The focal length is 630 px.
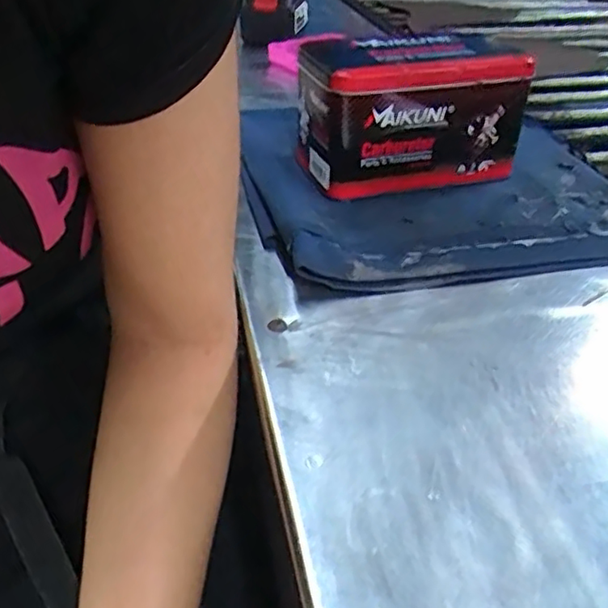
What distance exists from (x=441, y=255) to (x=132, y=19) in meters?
0.25

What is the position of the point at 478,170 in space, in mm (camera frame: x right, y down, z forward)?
(135, -104, 490)

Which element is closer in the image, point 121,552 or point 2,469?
point 121,552

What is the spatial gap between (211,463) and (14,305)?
125mm

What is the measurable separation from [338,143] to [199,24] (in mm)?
234

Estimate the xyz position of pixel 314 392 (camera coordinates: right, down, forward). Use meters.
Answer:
(0.005, 0.044, 0.311)

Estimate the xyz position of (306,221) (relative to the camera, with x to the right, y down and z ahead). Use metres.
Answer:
(0.002, -0.053, 0.409)

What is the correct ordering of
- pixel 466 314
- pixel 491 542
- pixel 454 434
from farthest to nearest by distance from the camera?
1. pixel 466 314
2. pixel 454 434
3. pixel 491 542

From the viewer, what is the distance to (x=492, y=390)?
31.7 cm

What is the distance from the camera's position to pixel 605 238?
43.3 cm

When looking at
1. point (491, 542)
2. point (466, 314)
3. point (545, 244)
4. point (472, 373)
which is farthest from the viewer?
point (545, 244)

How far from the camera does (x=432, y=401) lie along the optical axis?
31.0 centimetres

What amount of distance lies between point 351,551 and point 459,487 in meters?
0.06

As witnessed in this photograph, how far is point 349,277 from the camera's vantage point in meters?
0.39

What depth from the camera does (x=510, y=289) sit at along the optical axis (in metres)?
0.40

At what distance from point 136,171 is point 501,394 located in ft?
0.66

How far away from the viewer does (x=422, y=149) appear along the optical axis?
0.46 meters

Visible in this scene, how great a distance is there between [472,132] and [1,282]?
34.9cm

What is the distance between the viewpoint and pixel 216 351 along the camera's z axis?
330 millimetres

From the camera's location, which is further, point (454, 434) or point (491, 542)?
point (454, 434)

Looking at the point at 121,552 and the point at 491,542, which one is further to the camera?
the point at 121,552

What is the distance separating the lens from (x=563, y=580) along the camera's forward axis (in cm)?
23.4

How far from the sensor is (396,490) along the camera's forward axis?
0.27 meters
